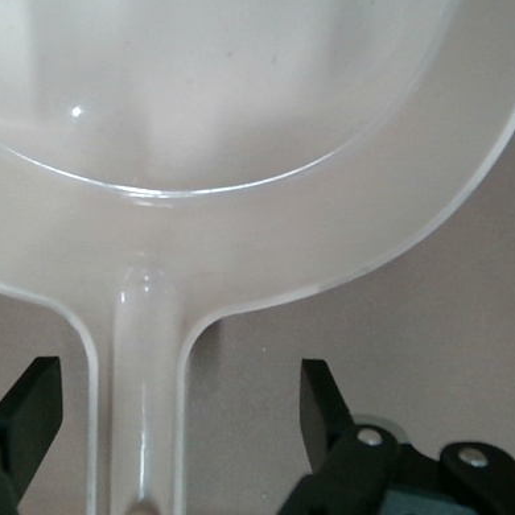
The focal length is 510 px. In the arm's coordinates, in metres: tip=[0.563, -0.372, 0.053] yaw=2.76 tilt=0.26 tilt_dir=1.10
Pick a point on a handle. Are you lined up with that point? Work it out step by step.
Handle: pixel (144, 383)
Going straight down, the gripper lands at: (179, 395)
Gap right in the image: about -0.011 m
Gap up in the image: about 0.005 m
Image right, in the arm's axes = (cos(yaw), sin(yaw)) = (cos(2.76), sin(2.76)) = (-0.928, 0.372)
Image up, in the arm's axes = (-sin(yaw), cos(yaw)) = (-0.372, -0.928)
Move = gap right * image right + gap up * image up = -0.011 * (-0.928, 0.372) + 0.005 * (-0.372, -0.928) = (0.008, -0.009) m
Target = tip + move = (0.563, -0.372) + (0.008, -0.009) = (0.571, -0.381) m
Distance to move = sqrt(0.008^2 + (-0.009)^2) = 0.012 m
Lined up (within 0.02 m)? 0.012 < 0.02, so yes
